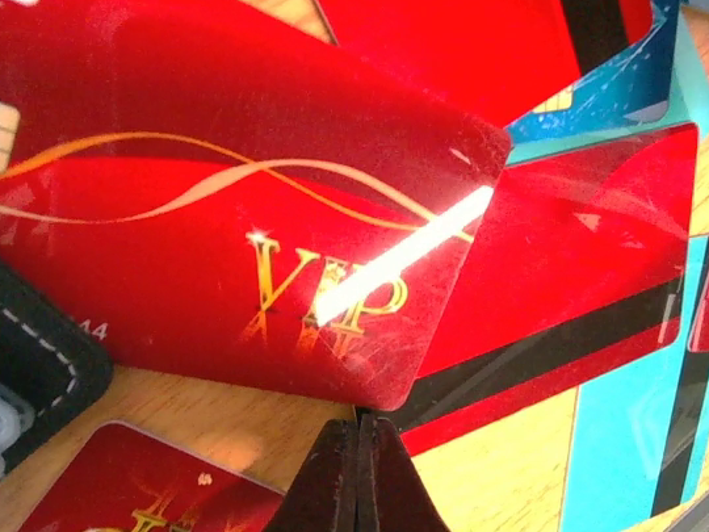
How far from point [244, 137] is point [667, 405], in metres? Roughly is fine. Approx. 0.13 m.
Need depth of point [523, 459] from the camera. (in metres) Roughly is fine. Approx. 0.12 m.
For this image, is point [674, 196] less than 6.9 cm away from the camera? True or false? False.
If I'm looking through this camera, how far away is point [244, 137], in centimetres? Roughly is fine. Approx. 7 cm.
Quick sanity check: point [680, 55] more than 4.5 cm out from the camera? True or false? True.
